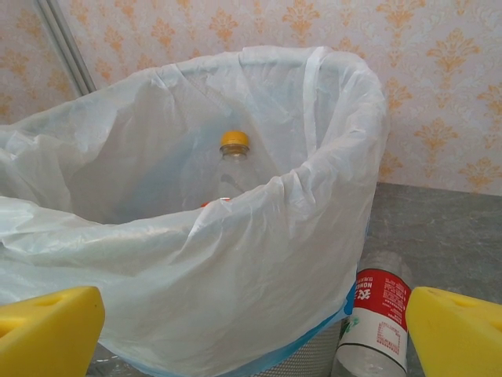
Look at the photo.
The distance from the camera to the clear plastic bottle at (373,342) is 27 centimetres.
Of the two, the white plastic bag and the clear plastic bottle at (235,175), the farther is the clear plastic bottle.
